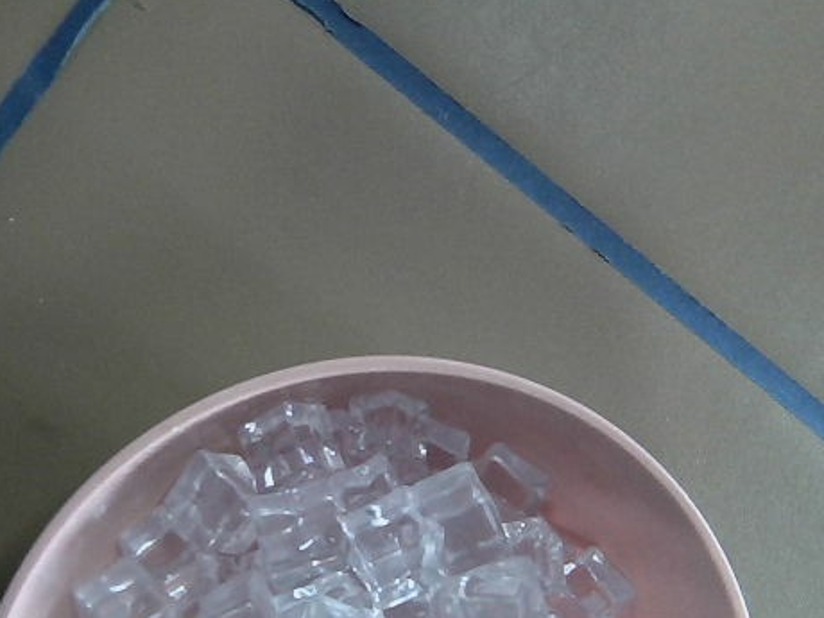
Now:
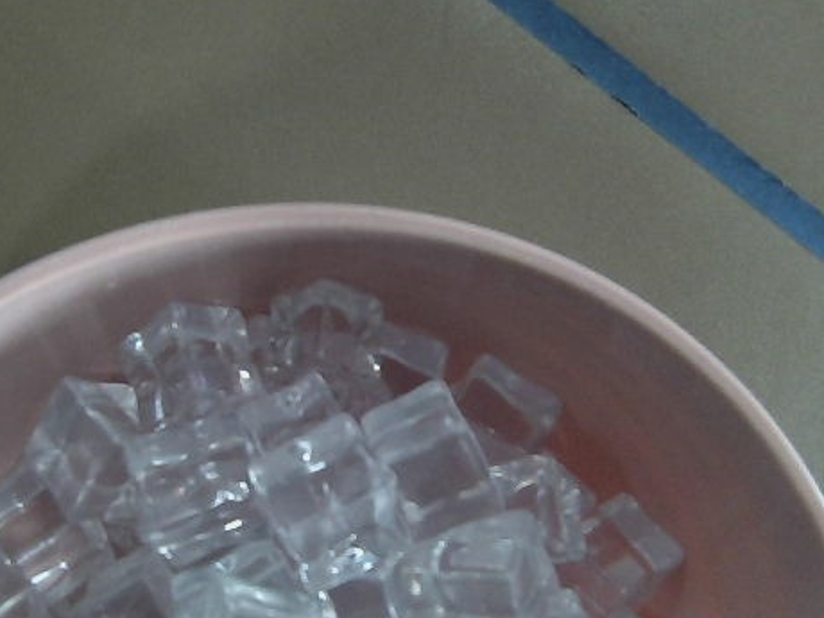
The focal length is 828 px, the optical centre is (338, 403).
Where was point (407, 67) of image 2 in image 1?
[441, 221]
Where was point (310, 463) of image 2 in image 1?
[380, 520]
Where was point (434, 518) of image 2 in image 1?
[460, 561]
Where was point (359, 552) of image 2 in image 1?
[411, 583]
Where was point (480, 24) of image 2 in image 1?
[496, 192]
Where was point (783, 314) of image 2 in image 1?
[715, 413]
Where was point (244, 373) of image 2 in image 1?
[330, 451]
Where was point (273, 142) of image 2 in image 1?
[339, 272]
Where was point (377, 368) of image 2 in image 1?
[423, 451]
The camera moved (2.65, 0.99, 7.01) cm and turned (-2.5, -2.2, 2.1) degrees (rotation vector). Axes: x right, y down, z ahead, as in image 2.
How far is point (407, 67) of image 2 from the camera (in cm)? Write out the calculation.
In image 1: (441, 221)
Lens distortion: small
Corrected for the turn = (441, 221) rotated by (2.5, 2.2, -2.1) degrees = (467, 177)
Parallax in y = 177 - 67 = 110 px
Pixels from centre = 177 - 403 = -226 px
Depth = (focal length * move down - pixels from centre * move ahead) / parallax = (828 * 0.99 - (-226) * 7.01) / 110 = (819.72 - (-1584.26)) / 110 = 2403.98 / 110 = 21.9 cm
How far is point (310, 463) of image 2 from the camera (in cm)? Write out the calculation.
In image 1: (380, 520)
Lens distortion: small
Corrected for the turn = (380, 520) rotated by (2.5, 2.2, -2.1) degrees = (415, 481)
Parallax in x = 415 - 310 = 105 px
Pixels from centre = 415 - 338 = 77 px
Depth = (focal length * move right - pixels from centre * move ahead) / parallax = (828 * 2.65 - 77 * 7.01) / 105 = (2194.2 - 539.77) / 105 = 1654.43 / 105 = 15.8 cm
